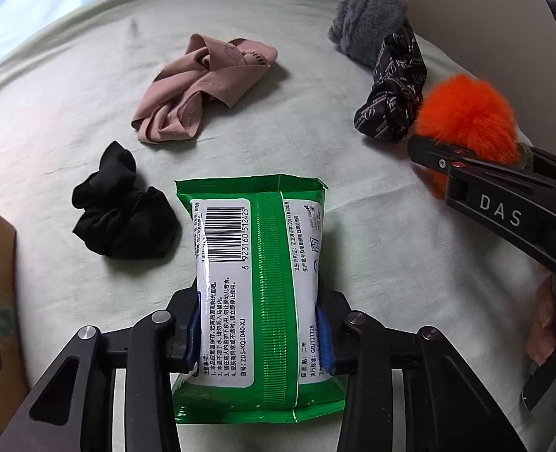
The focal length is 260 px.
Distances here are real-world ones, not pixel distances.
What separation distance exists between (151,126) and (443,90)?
183 mm

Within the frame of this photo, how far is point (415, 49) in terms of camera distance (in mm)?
141

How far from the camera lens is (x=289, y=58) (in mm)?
191

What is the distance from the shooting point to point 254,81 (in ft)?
0.554

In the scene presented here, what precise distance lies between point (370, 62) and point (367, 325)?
0.703 ft

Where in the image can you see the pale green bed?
(51,96)

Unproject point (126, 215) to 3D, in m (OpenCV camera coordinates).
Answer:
(-0.077, -0.004, 0.113)

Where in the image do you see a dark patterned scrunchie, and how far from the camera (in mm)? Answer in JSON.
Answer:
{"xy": [394, 96], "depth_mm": 135}

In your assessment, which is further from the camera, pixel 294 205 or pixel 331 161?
pixel 331 161

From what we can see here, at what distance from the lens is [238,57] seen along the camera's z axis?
15.2 cm

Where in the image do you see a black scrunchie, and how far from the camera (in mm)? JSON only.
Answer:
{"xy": [122, 208], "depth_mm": 113}

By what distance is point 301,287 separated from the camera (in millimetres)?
92

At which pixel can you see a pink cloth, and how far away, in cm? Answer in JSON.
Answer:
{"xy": [201, 91], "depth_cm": 15.1}

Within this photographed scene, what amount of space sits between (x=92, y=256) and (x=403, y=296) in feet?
0.537

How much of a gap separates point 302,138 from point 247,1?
0.296 meters

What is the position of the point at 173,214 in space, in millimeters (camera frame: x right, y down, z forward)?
(-55, -5, 127)

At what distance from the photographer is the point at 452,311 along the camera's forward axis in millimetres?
106

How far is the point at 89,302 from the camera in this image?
0.339 ft

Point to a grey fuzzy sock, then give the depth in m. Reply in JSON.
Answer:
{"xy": [370, 24], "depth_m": 0.150}

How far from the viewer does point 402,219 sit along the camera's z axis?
0.127 meters

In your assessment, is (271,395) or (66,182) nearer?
(271,395)
